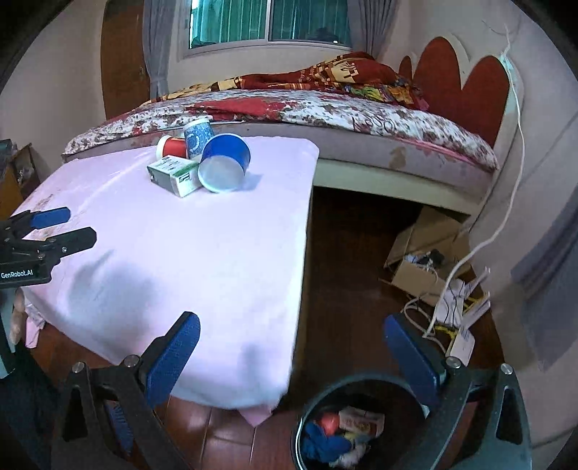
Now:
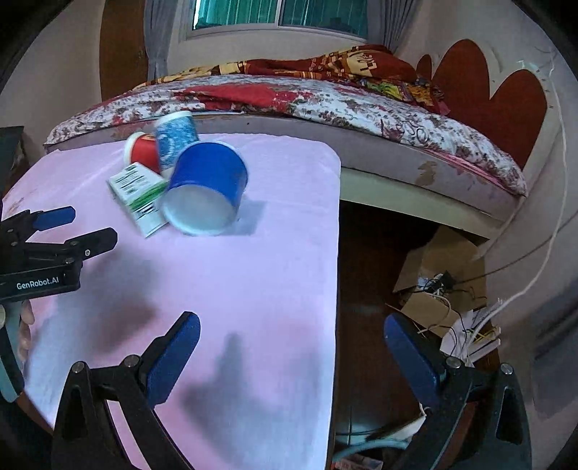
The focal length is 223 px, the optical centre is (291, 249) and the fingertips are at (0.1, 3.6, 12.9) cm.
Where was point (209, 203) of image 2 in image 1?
[228, 169]
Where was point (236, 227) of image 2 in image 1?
[244, 187]
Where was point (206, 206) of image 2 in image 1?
[226, 172]
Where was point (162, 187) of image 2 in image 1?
[194, 164]
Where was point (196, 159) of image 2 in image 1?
[219, 144]
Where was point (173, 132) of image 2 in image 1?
[198, 132]
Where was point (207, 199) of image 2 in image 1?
[227, 167]
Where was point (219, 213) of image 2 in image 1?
[234, 176]
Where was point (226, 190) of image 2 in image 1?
[239, 160]
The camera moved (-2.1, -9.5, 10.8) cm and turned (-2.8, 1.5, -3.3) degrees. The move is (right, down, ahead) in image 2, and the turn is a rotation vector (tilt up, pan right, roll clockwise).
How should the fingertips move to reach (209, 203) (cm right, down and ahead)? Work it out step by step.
Match in image 1: (228, 169)
Lens distortion: too large to triangulate
Estimated depth ≈ 17.3 cm
Right of the camera ≈ -6.7 cm
Down from the camera ≈ -3.8 cm
From the fingertips = (right, down, depth) − fingertips = (-6.7, -3.8, 17.3) − (0.1, 3.6, 12.9) = (-6.8, -7.4, 4.4) cm
Would the fingertips close on that exact spot? no
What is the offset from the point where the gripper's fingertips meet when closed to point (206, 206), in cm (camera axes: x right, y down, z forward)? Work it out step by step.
Match in image 1: (226, 172)
Lens distortion: too large to triangulate
Estimated depth ≈ 17.6 cm
Right of the camera ≈ -7.2 cm
Down from the camera ≈ -3.6 cm
From the fingertips = (right, down, depth) − fingertips = (-7.2, -3.6, 17.6) − (0.1, 3.6, 12.9) = (-7.3, -7.2, 4.7) cm
Would the fingertips close on that exact spot? no
